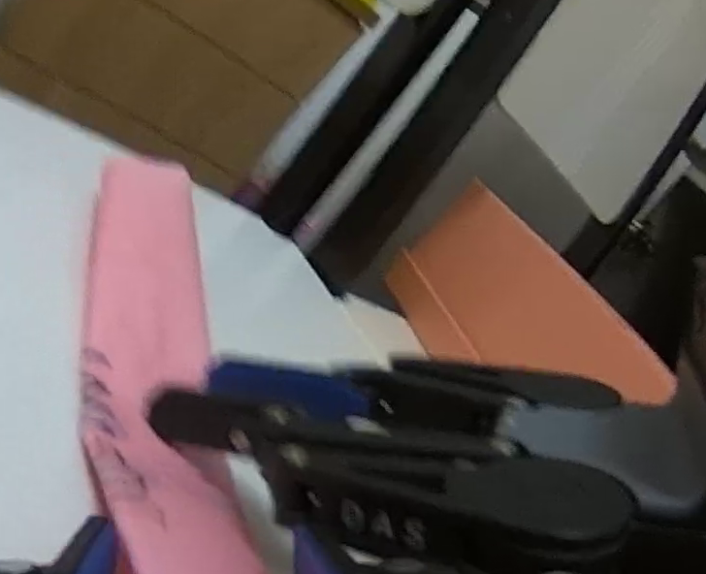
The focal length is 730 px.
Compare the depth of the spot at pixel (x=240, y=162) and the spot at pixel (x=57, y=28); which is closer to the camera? The spot at pixel (x=57, y=28).
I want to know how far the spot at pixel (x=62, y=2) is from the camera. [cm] 79.9cm.
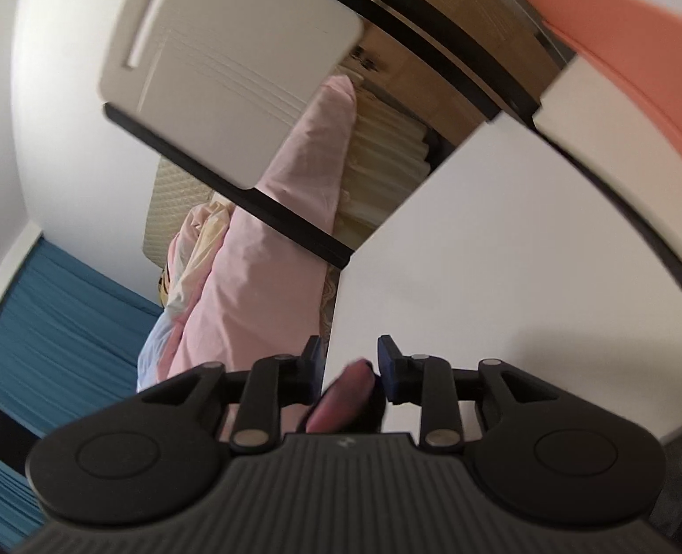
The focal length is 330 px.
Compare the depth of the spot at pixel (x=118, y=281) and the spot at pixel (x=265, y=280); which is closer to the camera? The spot at pixel (x=265, y=280).
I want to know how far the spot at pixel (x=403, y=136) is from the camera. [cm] 93.7cm.
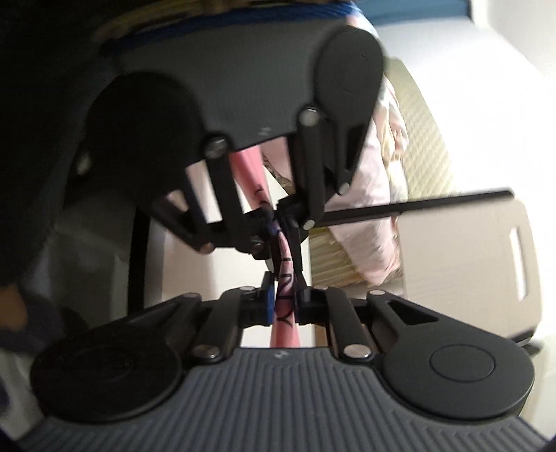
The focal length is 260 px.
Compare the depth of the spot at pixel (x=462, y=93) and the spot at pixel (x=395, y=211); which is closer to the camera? The spot at pixel (x=395, y=211).
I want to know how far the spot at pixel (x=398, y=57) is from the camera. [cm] 195.9cm.
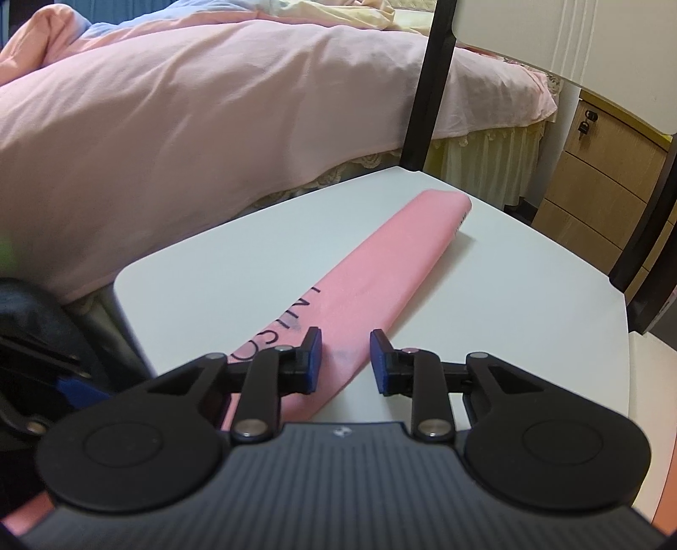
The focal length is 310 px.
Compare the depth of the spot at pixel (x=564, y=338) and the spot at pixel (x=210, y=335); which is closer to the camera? The spot at pixel (x=210, y=335).
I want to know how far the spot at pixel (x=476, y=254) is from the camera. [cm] 26.8cm.
